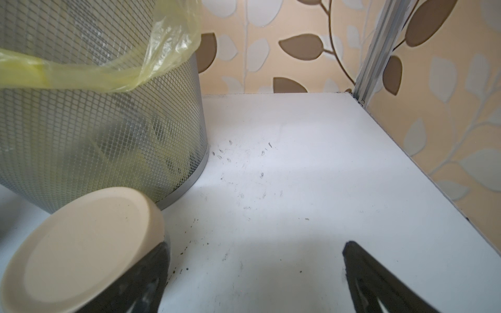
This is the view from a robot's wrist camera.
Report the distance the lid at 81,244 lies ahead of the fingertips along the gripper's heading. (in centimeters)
1.5 cm
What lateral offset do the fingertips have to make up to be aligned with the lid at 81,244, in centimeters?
11.6 cm to the left
